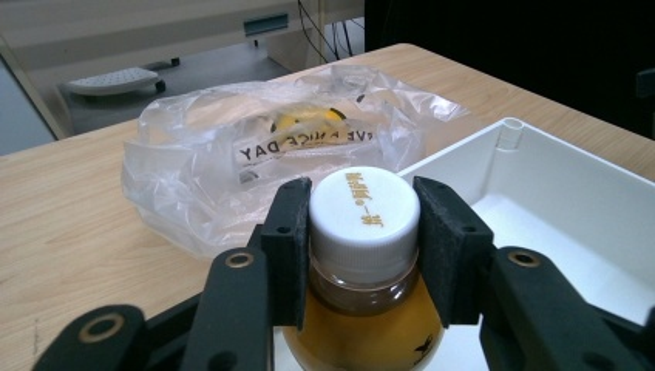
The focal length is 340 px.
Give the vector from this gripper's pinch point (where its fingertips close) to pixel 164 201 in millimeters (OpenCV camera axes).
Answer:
(-121, 3, 115)

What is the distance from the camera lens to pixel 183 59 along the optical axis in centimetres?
210.4

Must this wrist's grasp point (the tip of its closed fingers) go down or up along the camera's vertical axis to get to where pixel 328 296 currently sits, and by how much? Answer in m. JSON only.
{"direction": "down", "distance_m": 0.020}

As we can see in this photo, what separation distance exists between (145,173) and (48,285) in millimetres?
130

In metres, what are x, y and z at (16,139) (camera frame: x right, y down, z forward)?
(-1.094, -0.161, 1.168)

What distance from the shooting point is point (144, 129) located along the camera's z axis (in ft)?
0.91

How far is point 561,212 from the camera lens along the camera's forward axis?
0.30m

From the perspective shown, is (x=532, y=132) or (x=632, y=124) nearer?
(x=532, y=132)

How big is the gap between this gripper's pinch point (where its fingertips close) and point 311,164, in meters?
0.12

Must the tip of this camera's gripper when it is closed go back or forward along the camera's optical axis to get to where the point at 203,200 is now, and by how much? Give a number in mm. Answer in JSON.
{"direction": "forward", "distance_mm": 131}

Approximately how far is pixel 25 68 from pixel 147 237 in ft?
4.00

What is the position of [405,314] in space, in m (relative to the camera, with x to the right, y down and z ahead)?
(0.019, 0.032, 0.083)

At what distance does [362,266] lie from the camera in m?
0.08

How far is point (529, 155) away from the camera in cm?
30.5

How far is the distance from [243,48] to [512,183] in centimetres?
224.6

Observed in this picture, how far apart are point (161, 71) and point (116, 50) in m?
0.80

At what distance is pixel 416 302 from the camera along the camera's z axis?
0.09 m

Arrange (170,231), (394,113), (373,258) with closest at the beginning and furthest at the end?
(373,258) → (170,231) → (394,113)

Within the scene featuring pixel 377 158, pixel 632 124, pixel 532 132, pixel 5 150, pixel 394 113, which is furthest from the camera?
pixel 5 150

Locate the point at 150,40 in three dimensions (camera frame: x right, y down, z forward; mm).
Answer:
(-669, -547, 1256)

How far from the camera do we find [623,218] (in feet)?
0.86

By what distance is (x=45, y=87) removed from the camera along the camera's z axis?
115.4 cm

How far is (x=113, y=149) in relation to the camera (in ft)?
1.34

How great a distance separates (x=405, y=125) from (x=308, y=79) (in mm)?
119

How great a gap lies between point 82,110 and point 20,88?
574mm

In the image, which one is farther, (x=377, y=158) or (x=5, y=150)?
(x=5, y=150)

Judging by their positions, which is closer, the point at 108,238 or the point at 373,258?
the point at 373,258
